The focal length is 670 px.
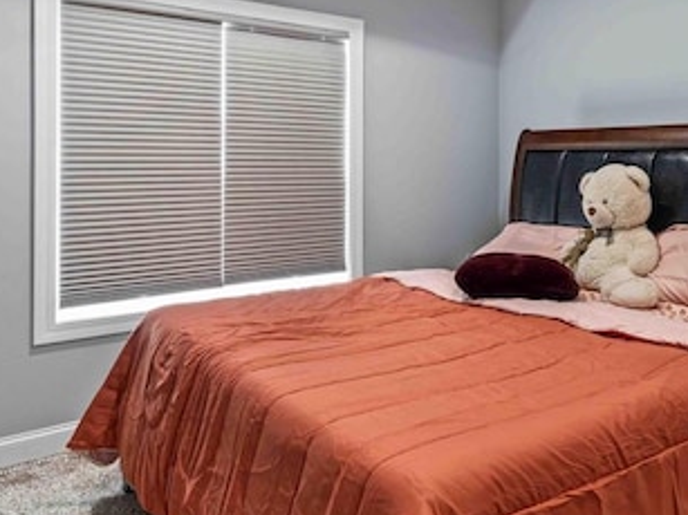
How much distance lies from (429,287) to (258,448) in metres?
1.44

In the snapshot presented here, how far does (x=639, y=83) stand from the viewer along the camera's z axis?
341 cm

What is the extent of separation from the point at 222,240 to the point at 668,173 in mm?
2275

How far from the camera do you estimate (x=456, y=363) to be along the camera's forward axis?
1.89 m

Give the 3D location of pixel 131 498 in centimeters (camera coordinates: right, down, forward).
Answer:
(-74, 87, 281)

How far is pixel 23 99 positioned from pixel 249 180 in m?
1.06

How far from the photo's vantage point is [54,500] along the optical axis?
2861 mm

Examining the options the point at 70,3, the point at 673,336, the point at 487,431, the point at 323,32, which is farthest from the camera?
the point at 323,32

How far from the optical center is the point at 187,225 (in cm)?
356

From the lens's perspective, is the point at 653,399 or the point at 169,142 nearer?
the point at 653,399

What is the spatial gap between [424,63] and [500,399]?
2.94 m

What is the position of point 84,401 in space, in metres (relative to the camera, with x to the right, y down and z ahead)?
(-1.11, 0.62, 3.40)

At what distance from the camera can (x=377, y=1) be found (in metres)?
3.87

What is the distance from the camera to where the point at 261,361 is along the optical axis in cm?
197

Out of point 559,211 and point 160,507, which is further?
point 559,211

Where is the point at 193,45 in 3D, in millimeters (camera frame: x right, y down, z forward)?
(-720, -1067, 3451)

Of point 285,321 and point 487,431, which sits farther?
point 285,321

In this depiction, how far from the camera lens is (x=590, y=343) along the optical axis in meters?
2.04

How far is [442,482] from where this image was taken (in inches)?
49.4

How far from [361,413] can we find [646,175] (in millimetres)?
1975

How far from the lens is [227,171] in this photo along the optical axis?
11.9 feet

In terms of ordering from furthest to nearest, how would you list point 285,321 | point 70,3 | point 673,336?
point 70,3 → point 285,321 → point 673,336

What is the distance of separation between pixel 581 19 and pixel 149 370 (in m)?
3.01
